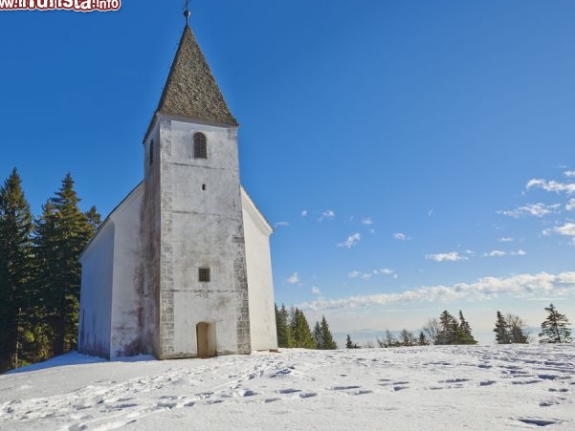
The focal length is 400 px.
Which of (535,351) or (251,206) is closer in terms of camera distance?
(535,351)

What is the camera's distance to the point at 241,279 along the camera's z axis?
56.7 feet

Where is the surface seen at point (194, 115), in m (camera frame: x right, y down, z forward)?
(-4.44, -4.81, 19.12)

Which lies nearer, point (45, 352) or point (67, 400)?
point (67, 400)

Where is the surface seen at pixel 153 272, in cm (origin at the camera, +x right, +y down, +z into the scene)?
(-576, 246, 1721)

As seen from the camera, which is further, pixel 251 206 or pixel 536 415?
pixel 251 206

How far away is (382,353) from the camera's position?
1348cm

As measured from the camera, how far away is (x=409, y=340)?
6583 centimetres

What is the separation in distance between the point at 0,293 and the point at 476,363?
3176 cm

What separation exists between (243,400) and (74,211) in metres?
35.4

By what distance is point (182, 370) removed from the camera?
11.2 metres

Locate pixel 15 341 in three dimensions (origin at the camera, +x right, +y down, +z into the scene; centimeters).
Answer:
(-2052, 954, 3046)

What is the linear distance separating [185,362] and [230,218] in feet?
21.8

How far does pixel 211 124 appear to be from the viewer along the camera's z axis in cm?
1944

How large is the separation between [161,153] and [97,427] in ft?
48.5

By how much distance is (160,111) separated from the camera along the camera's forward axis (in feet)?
60.7

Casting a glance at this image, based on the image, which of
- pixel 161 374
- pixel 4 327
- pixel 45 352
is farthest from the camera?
pixel 45 352

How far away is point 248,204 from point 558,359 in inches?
605

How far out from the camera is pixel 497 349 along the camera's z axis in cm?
1292

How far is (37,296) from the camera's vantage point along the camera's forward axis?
1170 inches

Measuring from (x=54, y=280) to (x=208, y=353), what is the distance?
1985 centimetres

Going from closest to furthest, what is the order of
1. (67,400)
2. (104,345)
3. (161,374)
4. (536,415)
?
(536,415), (67,400), (161,374), (104,345)

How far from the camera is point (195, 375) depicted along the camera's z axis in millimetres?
9708
